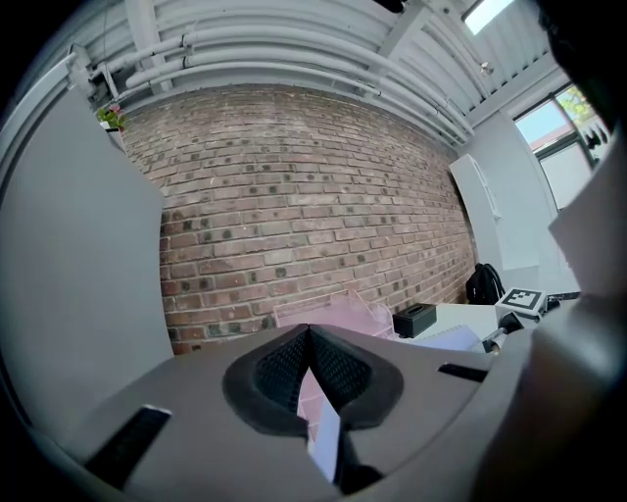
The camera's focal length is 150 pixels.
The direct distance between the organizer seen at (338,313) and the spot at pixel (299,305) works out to 0.166 m.
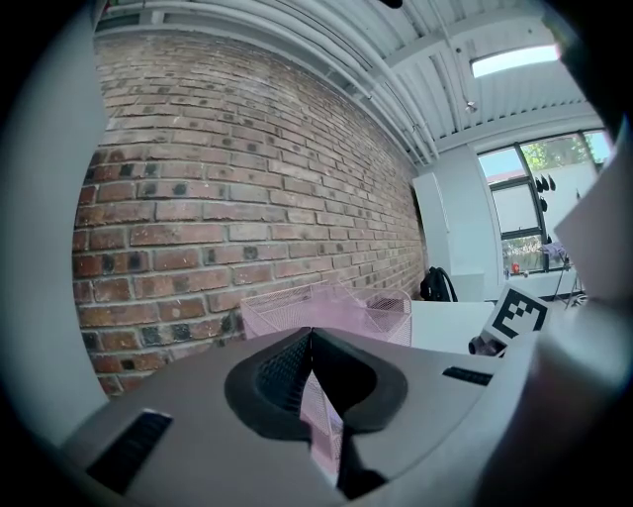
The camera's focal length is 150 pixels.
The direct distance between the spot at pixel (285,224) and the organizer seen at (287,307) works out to 0.261 m.
